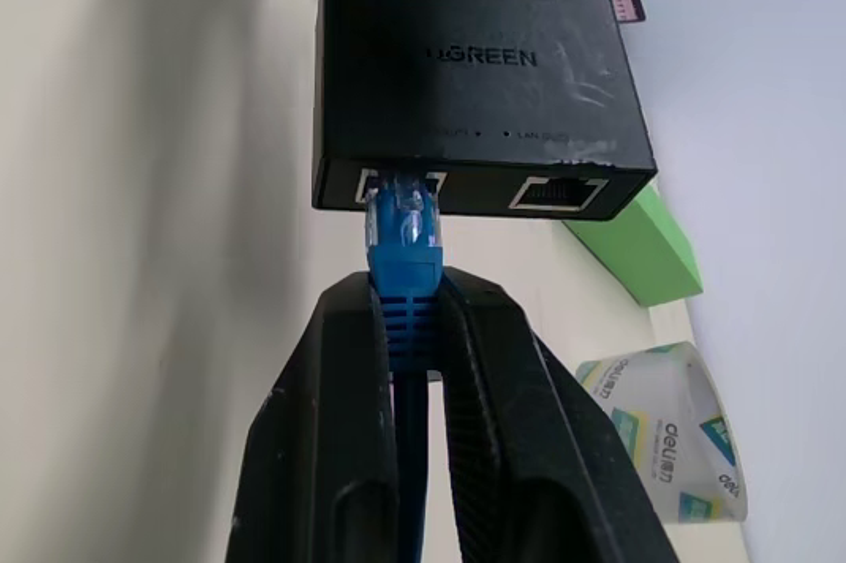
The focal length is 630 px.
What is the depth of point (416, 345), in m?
0.09
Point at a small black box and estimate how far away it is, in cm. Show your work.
Location: (484, 83)
Edge pixels: (316, 83), (636, 97)
Size in pixels = sqrt((636 - 316)^2 + (97 - 83)^2) = 320 px
Physical size ≈ 5.5 cm
Depth = focal length * physical size / size in pixels = 630 * 5.5 / 320 = 10.8 cm
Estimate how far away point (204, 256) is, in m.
0.16
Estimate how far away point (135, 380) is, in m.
0.13
